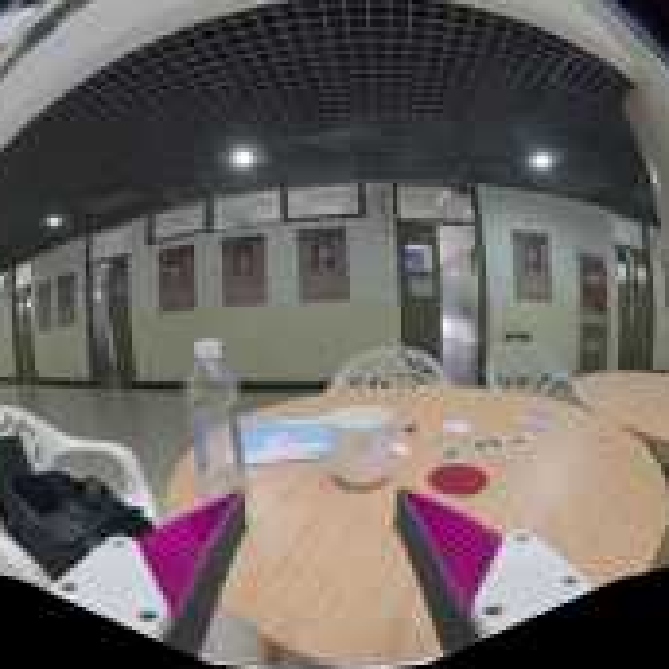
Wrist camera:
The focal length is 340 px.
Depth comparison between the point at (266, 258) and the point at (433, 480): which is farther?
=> The point at (266, 258)
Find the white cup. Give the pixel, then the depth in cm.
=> (363, 449), 42 cm
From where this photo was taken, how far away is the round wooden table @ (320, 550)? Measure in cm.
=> 30 cm
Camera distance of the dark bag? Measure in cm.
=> 54 cm
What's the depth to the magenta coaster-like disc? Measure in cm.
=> 42 cm
